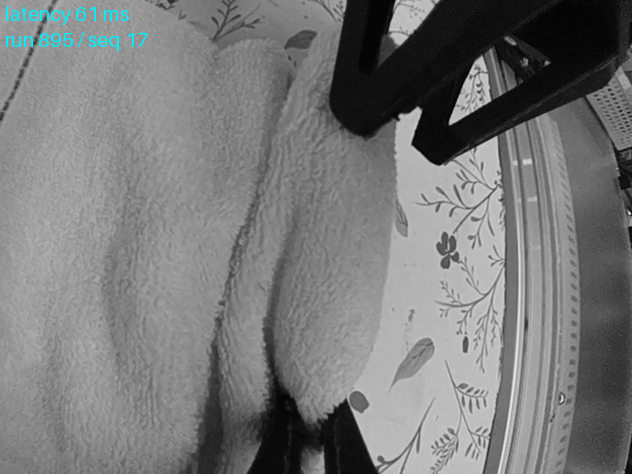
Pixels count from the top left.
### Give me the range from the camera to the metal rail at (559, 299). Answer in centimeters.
22.6

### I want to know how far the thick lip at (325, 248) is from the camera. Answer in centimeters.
8.6

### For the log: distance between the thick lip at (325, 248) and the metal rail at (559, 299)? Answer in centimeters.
24.1

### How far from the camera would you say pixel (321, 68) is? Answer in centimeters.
9.4

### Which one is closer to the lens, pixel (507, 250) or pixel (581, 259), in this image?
pixel (507, 250)

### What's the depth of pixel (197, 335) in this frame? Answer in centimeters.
8.4

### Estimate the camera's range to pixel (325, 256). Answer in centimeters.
8.6

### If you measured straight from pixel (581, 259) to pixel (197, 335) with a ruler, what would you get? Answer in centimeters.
34.5

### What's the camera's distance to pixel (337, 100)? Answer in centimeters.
8.7

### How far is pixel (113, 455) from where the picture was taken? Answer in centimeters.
6.6

